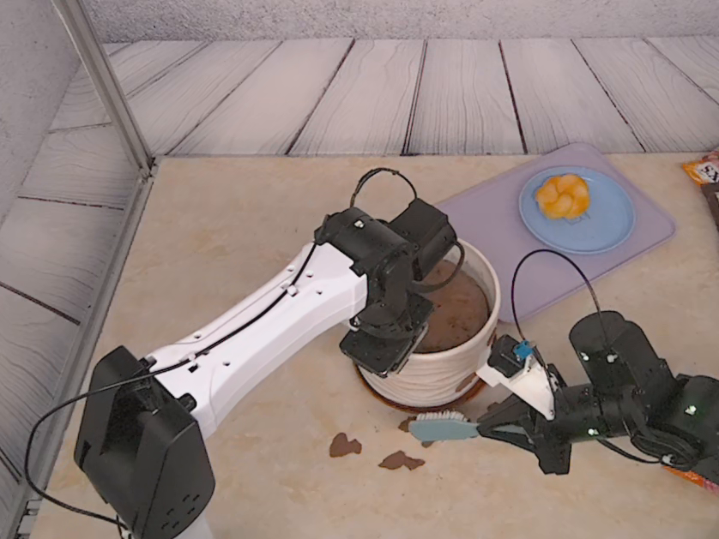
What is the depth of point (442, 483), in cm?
85.1
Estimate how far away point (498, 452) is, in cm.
87.9
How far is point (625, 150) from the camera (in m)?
1.265
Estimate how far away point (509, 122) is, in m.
1.210
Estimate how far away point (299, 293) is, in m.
0.523
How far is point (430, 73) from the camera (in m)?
1.132
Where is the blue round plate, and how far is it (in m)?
(607, 223), 1.126 m
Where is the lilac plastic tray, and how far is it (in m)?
(648, 225), 1.119 m
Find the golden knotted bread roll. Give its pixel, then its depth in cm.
(563, 197), 112.3 cm
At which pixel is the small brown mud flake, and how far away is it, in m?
(397, 458), 0.871 m
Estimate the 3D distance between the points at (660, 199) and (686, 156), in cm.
13.4
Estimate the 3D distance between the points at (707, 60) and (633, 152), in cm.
22.4
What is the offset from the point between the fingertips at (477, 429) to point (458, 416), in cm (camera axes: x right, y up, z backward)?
-2.0, 0.7, -2.6
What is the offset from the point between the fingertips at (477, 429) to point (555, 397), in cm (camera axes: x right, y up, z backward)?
7.6, 5.6, 6.2
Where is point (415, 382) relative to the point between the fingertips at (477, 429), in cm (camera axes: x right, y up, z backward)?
-7.0, 2.6, -10.3
